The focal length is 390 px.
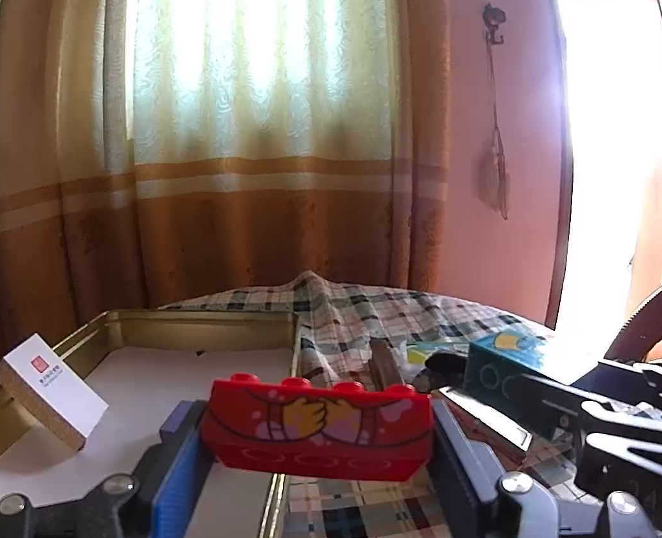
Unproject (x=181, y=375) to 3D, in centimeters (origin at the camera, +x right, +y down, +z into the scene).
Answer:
(-12.8, 9.0, 30.8)

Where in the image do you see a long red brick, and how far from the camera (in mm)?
(322, 430), 96 mm

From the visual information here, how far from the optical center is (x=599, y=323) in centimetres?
141.0

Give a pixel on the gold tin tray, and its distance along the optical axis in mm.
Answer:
(274, 516), 129 mm

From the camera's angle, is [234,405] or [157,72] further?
[157,72]

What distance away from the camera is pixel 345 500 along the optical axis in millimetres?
193

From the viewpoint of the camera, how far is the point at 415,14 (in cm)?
66.7

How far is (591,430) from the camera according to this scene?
11.1 centimetres

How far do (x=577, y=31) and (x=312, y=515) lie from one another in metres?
1.559

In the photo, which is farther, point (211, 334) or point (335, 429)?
point (211, 334)

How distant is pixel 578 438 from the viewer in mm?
113

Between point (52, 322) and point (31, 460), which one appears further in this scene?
point (52, 322)

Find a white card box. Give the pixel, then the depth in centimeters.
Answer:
(51, 392), 19.1 centimeters

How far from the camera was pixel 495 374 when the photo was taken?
0.582ft

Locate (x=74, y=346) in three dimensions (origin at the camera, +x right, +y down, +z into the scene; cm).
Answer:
(-22.1, 6.2, 27.9)

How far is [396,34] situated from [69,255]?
0.793 meters

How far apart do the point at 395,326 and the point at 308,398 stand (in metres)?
0.335

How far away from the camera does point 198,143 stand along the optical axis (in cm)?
71.1

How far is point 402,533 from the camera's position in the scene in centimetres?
16.7

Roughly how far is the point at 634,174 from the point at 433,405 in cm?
190.0
